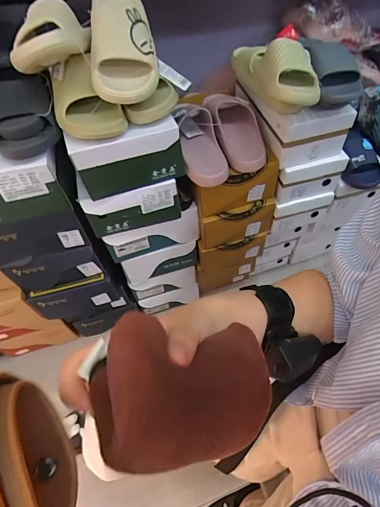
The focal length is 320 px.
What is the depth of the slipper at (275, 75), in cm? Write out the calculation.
Edge pixels: (236, 76), (317, 76)
Actual span across the view ≈ 17.0 cm
Span in pixels = 317 - 236 = 81 px
Distance = focal length · actual span / span in pixels = 320 · 17.0 / 81 = 67.2 cm
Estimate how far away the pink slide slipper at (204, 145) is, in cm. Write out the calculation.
Edge pixels: (192, 103), (211, 187)
Actual span across the view ≈ 18.8 cm
Span in pixels = √((211 - 192)² + (187 - 103)²) = 86 px
Distance = focal length · actual span / span in pixels = 320 · 18.8 / 86 = 70.0 cm
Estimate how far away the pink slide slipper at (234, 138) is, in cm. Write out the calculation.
Edge pixels: (220, 93), (253, 172)
Actual span across the view ≈ 19.7 cm
Span in pixels = √((253 - 220)² + (172 - 93)²) = 86 px
Distance = focal length · actual span / span in pixels = 320 · 19.7 / 86 = 73.3 cm
